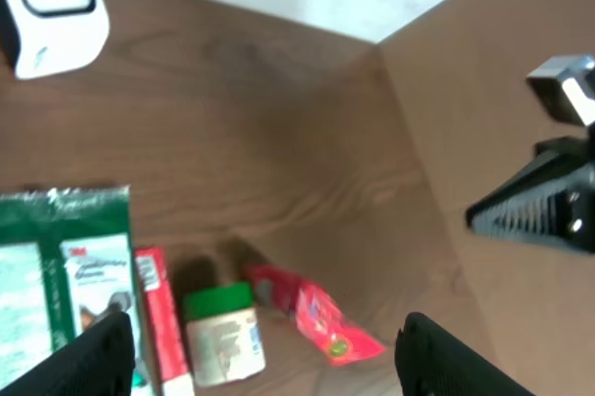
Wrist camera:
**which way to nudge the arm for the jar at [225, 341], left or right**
Left

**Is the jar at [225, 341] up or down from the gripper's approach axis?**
Down

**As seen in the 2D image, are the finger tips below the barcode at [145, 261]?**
Yep

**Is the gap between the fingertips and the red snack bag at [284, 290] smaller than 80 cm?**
Yep

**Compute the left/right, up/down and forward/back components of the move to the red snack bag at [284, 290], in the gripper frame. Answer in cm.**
2.1 cm to the right, 22.7 cm down, 28.6 cm forward

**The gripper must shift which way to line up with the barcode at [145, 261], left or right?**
Left

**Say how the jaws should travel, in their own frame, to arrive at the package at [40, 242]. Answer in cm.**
18.1 cm to the left, 12.6 cm down, 22.3 cm forward

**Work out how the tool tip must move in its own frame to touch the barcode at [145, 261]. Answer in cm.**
11.3 cm to the left, 17.7 cm down, 26.9 cm forward

